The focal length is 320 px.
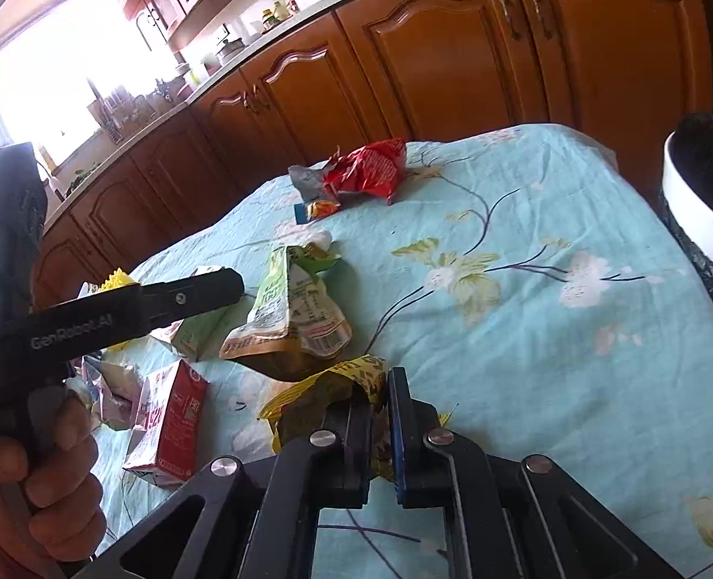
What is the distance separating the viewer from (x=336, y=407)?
101 millimetres

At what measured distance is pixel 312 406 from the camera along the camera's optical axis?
0.369 ft

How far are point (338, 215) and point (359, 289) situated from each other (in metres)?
0.114

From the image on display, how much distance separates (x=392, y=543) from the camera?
0.098 m

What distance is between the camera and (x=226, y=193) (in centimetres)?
139.7

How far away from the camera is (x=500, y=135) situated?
0.952 ft

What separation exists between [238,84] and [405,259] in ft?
3.715

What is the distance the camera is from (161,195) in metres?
1.161

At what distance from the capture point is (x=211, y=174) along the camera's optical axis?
4.333 feet

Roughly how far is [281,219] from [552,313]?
0.302 m

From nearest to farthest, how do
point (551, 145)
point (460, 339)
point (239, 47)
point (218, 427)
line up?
point (460, 339) → point (218, 427) → point (551, 145) → point (239, 47)

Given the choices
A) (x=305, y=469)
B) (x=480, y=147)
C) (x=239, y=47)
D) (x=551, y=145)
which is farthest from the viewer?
(x=239, y=47)

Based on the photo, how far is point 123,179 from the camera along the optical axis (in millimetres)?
1008

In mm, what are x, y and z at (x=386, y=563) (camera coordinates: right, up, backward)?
(10, -108, -92)

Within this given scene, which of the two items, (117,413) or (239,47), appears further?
(239,47)

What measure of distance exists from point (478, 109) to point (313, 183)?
60.5 centimetres

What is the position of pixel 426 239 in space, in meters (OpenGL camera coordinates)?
(0.050, 0.035, -0.222)

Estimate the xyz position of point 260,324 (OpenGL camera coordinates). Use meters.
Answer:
(-0.057, -0.020, -0.182)

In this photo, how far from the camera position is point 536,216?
0.189 metres

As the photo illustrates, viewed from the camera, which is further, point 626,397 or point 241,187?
point 241,187

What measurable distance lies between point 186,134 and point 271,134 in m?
0.482

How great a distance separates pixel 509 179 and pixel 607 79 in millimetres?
583
